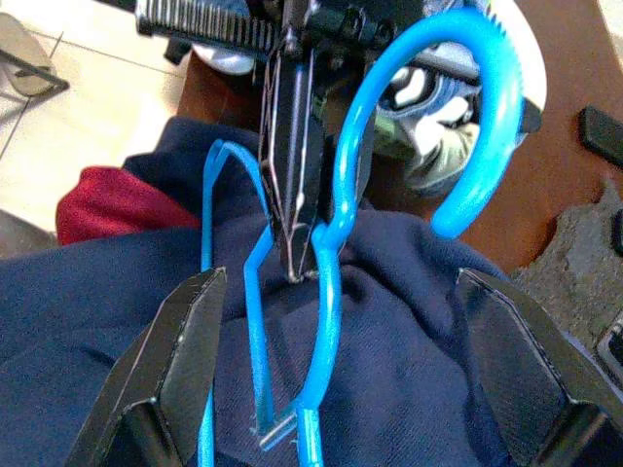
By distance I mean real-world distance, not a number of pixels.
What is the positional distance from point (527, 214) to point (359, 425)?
1.133 ft

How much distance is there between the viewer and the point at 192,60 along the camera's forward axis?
1.187 ft

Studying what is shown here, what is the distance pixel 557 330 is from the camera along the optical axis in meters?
0.078

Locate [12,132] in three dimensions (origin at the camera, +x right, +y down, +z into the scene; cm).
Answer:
(-70.5, -22.5, 92.5)

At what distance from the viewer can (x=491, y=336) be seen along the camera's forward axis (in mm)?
91

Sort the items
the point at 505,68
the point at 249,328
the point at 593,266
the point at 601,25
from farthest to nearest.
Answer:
the point at 601,25, the point at 593,266, the point at 249,328, the point at 505,68

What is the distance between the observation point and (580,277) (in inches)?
14.32

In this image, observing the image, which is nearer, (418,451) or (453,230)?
(453,230)

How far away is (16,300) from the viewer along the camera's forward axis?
5.95 inches

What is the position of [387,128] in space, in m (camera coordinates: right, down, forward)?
(0.056, -0.073, 0.287)

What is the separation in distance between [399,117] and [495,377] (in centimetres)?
21.0

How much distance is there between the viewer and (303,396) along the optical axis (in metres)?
0.104

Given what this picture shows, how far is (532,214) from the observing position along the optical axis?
15.71 inches

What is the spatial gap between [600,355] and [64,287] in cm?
39.5

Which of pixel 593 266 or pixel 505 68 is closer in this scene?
pixel 505 68

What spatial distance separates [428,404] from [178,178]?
196 millimetres

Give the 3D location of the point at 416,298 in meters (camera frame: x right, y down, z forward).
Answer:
(0.042, 0.028, 0.160)

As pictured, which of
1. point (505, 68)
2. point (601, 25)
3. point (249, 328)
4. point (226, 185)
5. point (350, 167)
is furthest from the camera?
point (601, 25)

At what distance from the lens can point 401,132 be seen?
0.287 m

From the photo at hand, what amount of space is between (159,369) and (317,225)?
0.182 feet

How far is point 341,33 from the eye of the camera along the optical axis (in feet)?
0.356

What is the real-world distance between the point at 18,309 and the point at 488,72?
17.3 cm

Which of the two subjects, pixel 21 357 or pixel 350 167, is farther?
pixel 21 357
